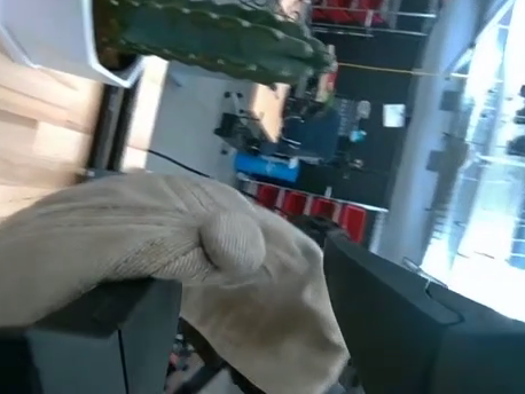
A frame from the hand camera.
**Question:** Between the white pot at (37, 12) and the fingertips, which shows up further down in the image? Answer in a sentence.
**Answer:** The fingertips are further down in the image.

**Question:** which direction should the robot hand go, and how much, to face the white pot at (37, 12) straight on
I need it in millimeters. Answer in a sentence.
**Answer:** It needs 200mm left and 100mm up.

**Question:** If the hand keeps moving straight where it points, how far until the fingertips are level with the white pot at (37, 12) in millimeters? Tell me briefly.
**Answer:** Still 318mm.

